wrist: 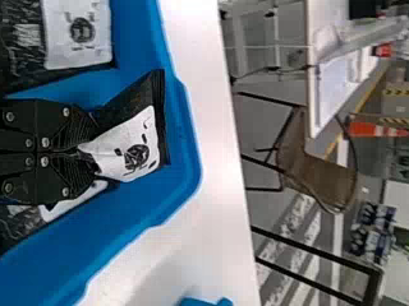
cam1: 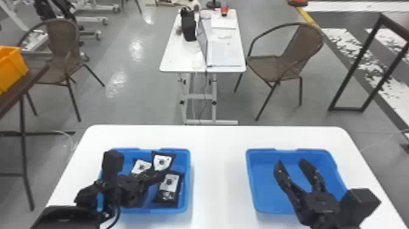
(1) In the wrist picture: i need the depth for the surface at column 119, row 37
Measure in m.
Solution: Maybe 0.257 metres.
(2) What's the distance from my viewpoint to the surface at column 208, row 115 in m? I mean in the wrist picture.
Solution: Its depth is about 0.434 metres.
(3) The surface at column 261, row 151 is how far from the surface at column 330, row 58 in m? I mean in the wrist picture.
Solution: approx 1.374 metres
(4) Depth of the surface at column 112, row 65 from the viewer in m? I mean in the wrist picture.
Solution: Its depth is about 0.274 metres.
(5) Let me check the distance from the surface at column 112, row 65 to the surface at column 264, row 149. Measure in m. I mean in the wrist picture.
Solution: I'd say 2.069 metres.
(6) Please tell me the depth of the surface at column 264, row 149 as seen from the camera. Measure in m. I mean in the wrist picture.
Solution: Roughly 2.263 metres from the viewpoint.
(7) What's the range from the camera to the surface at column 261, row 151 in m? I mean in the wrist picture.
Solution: I'd say 2.262 metres.
